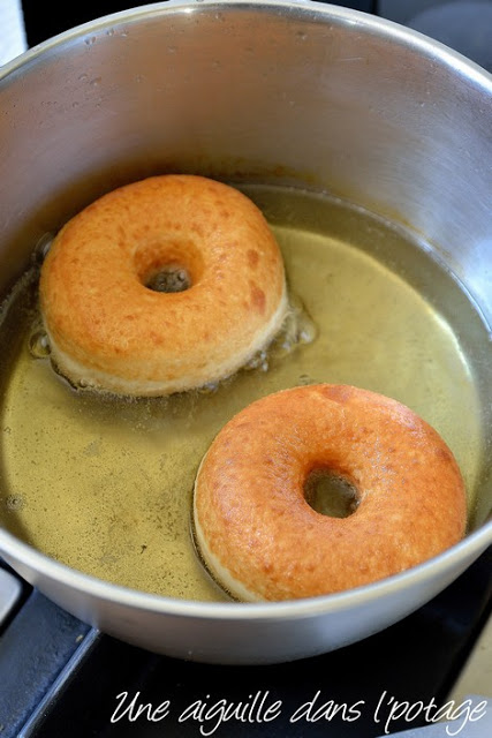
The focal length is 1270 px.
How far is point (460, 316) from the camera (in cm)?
52.6
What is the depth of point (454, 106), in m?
0.498
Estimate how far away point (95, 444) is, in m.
0.486
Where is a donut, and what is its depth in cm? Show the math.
Pixel: (284, 513)
Edge pixels: (194, 518), (459, 469)
Apparent size = √((459 − 194)² + (518 − 469)²) = 269 px
Physical size ≈ 9.3 cm
Distance from the camera = focal length × physical size / apparent size = 1270 × 9.3 / 269 = 43.9 cm
